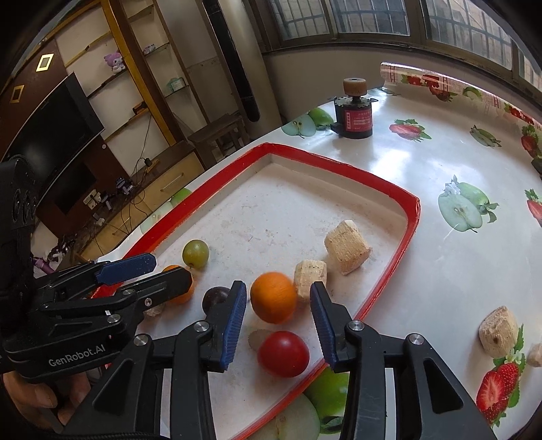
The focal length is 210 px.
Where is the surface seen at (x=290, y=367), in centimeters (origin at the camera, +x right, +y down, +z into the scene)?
(0.8, 7.9, 10.5)

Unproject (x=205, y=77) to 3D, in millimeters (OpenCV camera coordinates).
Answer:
(-678, -1497, 1504)

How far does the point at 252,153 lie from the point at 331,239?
16.3 centimetres

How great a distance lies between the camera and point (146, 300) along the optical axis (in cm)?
9.5

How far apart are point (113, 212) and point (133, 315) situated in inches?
67.71

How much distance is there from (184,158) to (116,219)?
754 millimetres

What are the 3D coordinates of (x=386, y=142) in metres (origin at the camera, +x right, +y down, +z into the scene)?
(0.162, -0.133, 0.256)

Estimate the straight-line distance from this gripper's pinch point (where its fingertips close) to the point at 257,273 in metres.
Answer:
0.049

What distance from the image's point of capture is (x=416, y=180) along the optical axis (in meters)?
0.198

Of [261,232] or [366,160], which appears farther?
[366,160]

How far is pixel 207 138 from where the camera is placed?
1.256 metres

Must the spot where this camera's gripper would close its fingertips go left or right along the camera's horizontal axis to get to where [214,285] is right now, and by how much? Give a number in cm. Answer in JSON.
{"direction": "left", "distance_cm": 5.6}

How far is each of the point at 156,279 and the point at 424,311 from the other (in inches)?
7.42

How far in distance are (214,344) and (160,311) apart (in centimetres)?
13.2

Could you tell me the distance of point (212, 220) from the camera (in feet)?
0.753

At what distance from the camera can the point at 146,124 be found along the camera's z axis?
56.52 inches

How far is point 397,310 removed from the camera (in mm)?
130

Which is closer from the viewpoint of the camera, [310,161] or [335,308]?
[335,308]

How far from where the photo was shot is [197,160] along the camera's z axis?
1.572m

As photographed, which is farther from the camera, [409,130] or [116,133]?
[116,133]

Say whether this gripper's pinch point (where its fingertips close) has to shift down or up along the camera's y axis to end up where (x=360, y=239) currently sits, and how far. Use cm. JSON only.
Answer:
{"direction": "up", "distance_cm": 3.2}

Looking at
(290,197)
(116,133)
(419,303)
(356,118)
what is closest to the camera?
(419,303)

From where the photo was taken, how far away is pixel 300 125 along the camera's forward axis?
0.304 meters

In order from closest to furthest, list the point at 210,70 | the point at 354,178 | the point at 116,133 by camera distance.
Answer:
1. the point at 354,178
2. the point at 116,133
3. the point at 210,70

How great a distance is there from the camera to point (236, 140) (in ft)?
5.312

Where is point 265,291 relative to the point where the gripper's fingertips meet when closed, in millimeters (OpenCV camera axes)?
(-8, -4, -15)

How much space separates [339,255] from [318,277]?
2.3 cm
